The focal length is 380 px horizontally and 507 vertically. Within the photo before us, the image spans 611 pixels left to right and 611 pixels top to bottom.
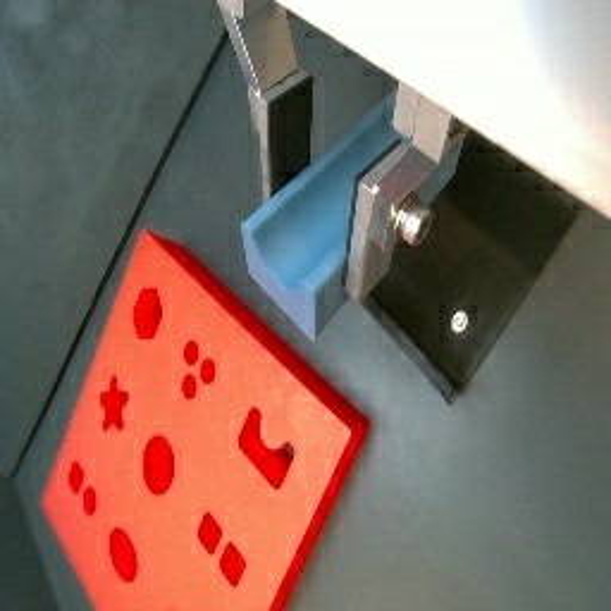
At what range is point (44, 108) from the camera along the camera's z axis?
0.354 meters

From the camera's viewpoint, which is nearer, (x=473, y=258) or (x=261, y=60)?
(x=261, y=60)

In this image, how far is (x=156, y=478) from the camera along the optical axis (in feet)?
1.032

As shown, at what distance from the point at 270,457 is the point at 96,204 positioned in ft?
0.913

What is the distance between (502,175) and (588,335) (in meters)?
0.091

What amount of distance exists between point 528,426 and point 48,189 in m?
0.448

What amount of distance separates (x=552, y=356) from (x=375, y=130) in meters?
0.162

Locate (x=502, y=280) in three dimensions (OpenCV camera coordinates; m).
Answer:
(0.134, -0.014, 0.244)

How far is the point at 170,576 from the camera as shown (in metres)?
0.286

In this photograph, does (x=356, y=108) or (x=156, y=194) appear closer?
(x=356, y=108)

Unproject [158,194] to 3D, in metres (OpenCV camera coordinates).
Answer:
(-0.149, -0.091, 0.398)

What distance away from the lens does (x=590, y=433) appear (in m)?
0.222

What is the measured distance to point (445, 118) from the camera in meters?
0.095

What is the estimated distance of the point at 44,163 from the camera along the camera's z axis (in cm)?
36.8

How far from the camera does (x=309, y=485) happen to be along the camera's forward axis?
24.5 cm

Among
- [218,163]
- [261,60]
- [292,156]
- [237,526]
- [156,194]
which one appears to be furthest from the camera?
[156,194]

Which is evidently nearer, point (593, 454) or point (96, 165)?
point (593, 454)

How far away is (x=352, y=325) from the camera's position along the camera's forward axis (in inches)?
11.53

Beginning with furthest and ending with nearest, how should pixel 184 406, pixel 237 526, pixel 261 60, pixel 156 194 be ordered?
pixel 156 194 > pixel 184 406 > pixel 237 526 > pixel 261 60

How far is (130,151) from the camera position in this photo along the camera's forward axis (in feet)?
1.252

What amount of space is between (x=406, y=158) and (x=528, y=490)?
0.204m

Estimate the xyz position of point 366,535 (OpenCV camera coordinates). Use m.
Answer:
(0.050, 0.126, 0.274)

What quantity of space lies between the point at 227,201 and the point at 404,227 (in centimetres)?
27.1
